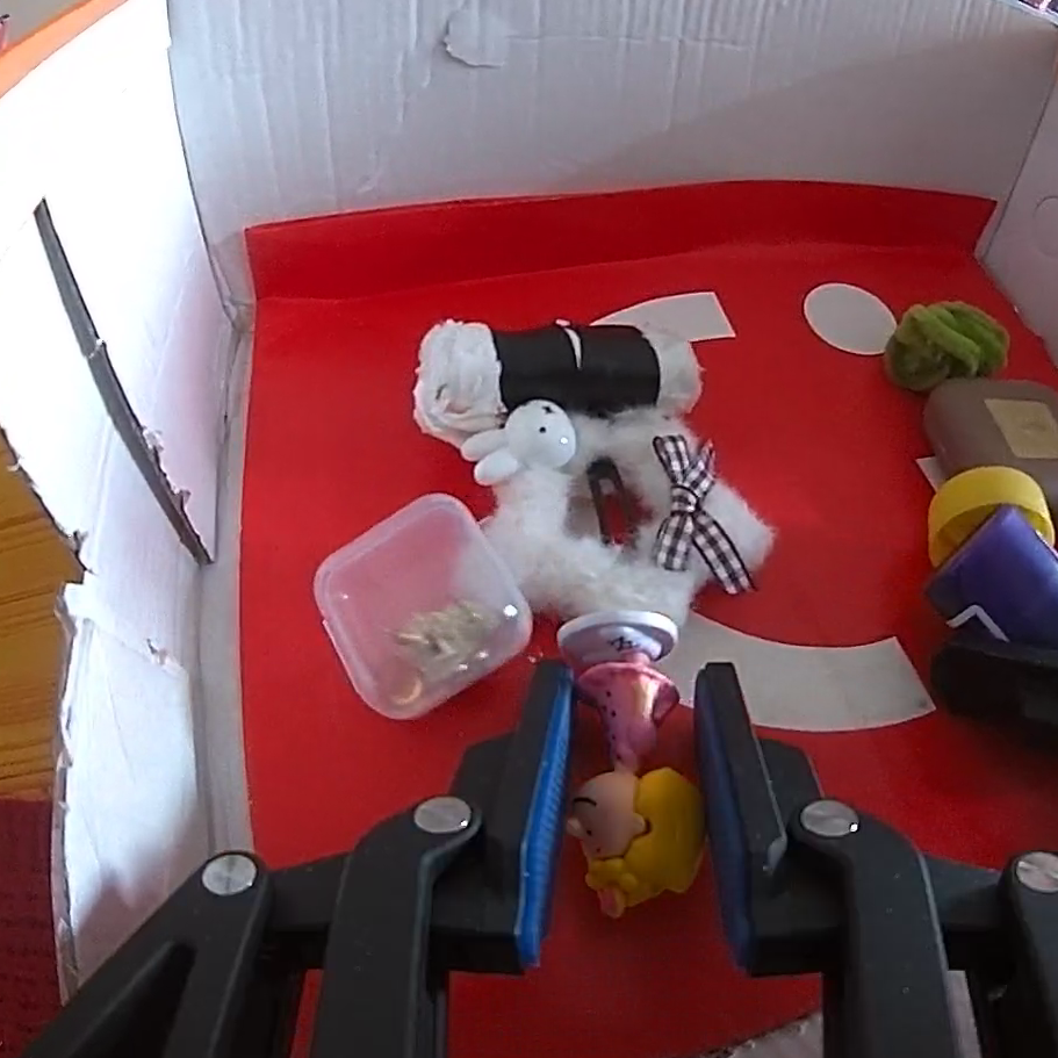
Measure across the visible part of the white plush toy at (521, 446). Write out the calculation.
Physical span: about 2.3 cm
Edge pixels: (474, 471), (571, 421)
Span in the image = sqrt((571 - 474)^2 + (471 - 421)^2) = 109 px
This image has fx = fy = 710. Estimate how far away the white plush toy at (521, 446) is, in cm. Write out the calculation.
Depth = focal length * physical span / span in the image = 710 * 2.3 / 109 = 15.0 cm
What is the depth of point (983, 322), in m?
0.185
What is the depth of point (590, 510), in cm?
14.3
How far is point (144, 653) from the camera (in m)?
0.099
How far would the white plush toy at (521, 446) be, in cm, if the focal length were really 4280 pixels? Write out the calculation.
Depth = focal length * physical span / span in the image = 4280 * 2.3 / 109 = 90.3 cm
